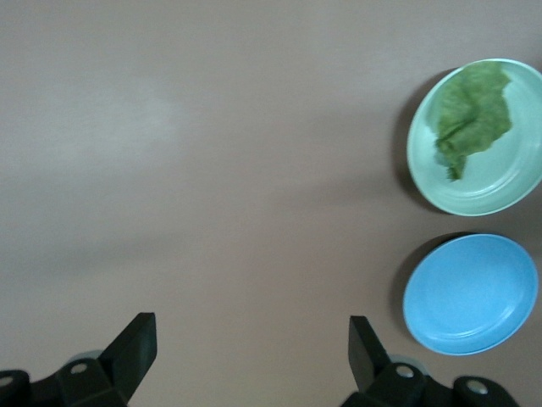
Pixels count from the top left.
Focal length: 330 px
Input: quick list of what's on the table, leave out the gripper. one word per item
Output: plates, lettuce
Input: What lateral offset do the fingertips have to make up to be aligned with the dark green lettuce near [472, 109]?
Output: 26 cm to the right.
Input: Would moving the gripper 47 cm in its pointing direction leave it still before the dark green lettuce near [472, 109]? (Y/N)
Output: N.
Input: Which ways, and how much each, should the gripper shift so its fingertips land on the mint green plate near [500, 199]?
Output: 32 cm to the right, 5 cm up, 29 cm forward.
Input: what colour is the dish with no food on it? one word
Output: Blue
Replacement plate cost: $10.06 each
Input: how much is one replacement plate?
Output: A replacement plate costs $10.06.
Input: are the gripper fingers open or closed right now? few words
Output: open, fingers spread apart
